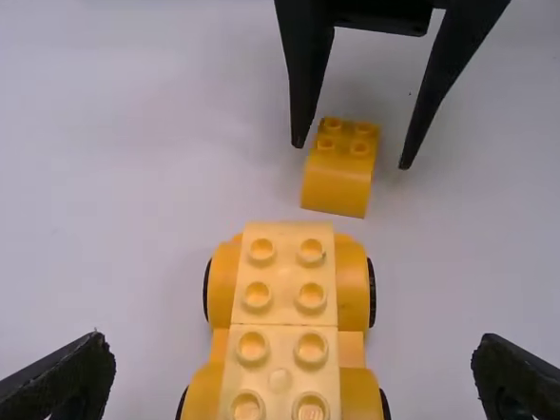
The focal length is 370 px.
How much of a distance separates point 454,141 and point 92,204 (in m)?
0.205

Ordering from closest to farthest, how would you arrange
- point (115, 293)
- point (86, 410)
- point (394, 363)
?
point (86, 410)
point (394, 363)
point (115, 293)

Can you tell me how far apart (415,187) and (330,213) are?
0.160ft

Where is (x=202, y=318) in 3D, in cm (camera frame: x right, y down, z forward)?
(-3.2, 4.5, 15.2)

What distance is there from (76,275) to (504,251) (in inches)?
7.66

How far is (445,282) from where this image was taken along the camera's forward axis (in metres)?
0.156

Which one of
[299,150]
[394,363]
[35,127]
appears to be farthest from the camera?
[35,127]

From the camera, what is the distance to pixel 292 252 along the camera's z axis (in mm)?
124

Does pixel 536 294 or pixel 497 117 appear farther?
pixel 497 117

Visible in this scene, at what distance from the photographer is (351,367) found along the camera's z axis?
0.112m

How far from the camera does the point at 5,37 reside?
337 millimetres

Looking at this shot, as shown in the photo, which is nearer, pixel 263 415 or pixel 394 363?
pixel 263 415

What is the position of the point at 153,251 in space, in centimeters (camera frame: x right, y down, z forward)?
(-6.0, 2.0, 17.5)

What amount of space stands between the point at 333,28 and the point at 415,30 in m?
0.044

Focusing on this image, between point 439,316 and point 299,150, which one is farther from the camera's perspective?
point 299,150

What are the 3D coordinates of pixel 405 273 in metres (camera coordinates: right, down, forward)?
(0.055, 0.028, 0.160)

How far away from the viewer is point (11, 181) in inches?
8.37

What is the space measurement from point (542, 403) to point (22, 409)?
9.5 cm

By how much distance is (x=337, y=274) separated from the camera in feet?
0.407

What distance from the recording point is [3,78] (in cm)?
29.0

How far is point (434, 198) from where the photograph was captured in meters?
0.187

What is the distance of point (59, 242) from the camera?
0.596ft

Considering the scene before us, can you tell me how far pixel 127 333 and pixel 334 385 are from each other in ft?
0.304
